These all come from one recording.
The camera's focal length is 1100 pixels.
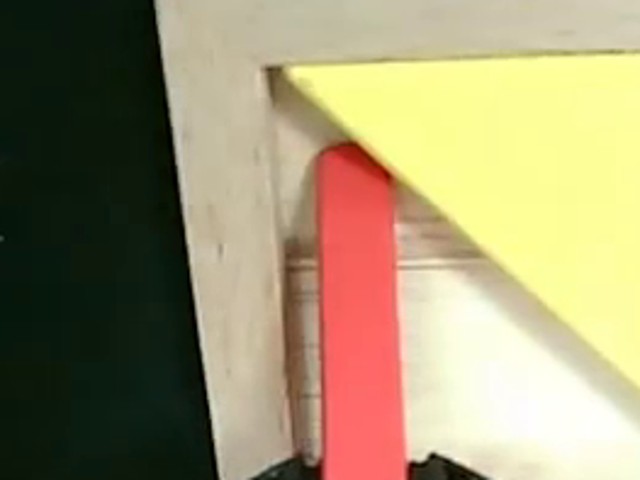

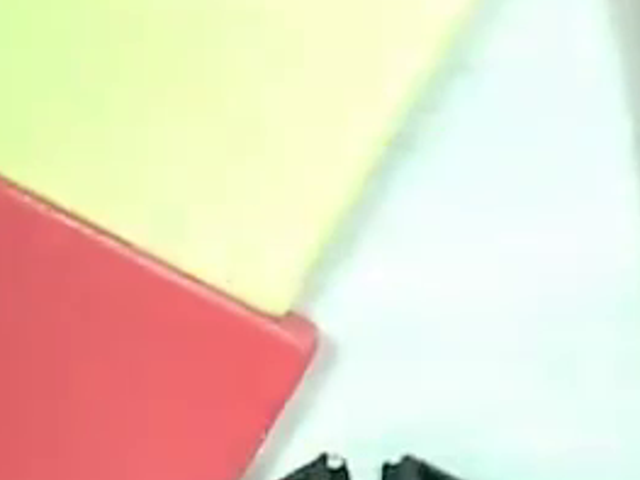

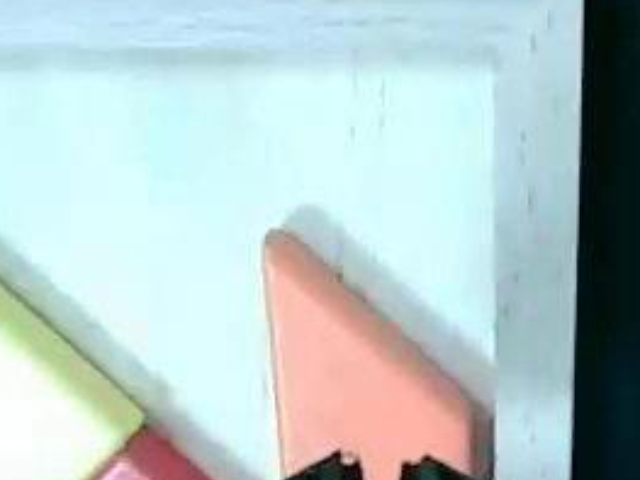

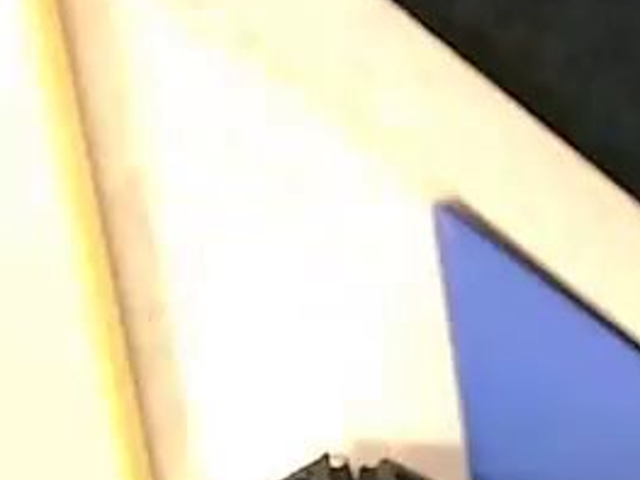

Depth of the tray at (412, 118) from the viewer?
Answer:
114 mm
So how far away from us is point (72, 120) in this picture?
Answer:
118 mm
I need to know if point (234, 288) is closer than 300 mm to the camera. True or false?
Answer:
true
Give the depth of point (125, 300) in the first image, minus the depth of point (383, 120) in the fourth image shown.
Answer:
29 mm
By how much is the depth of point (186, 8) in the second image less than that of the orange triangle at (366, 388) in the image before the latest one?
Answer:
26 mm
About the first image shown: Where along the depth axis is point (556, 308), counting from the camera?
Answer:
134 mm
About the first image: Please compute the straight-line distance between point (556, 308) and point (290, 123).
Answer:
39 mm
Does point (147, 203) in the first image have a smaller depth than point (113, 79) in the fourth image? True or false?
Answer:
false
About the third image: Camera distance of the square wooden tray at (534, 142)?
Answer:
138 mm
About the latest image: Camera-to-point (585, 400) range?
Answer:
120 mm
